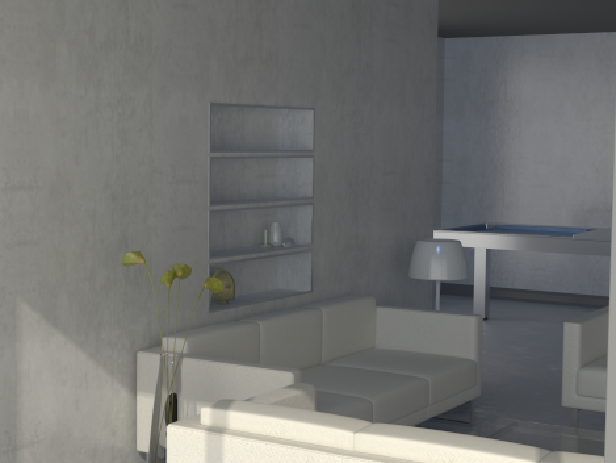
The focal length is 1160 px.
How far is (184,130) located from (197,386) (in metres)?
1.18

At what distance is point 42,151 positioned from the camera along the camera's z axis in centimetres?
452

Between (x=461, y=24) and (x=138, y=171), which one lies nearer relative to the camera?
(x=138, y=171)

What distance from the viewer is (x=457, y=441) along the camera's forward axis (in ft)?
10.9

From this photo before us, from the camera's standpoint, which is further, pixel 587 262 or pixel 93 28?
pixel 587 262

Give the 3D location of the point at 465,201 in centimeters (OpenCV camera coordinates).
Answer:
(153, -29, 1130)

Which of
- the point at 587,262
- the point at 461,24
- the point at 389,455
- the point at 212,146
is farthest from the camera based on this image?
the point at 587,262

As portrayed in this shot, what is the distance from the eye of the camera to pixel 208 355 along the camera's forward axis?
510cm

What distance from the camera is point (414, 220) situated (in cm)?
729

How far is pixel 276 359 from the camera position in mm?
5577

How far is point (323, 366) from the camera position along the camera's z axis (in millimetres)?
5844

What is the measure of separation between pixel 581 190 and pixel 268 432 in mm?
7611

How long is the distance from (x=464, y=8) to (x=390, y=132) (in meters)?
2.20

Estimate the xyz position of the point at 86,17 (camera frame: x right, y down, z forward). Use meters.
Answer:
(-0.89, -0.86, 4.69)

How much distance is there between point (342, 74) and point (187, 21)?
1.40 m

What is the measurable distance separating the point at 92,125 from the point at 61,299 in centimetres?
72

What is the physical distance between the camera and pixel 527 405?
6689 mm

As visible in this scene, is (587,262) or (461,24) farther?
(587,262)

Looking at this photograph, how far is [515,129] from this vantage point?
10989 mm

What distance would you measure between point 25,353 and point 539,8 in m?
5.48

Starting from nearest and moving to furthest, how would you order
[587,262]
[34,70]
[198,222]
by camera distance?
1. [34,70]
2. [198,222]
3. [587,262]

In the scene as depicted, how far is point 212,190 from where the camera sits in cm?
583

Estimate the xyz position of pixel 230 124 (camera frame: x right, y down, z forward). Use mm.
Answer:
(-395, -546, 5931)
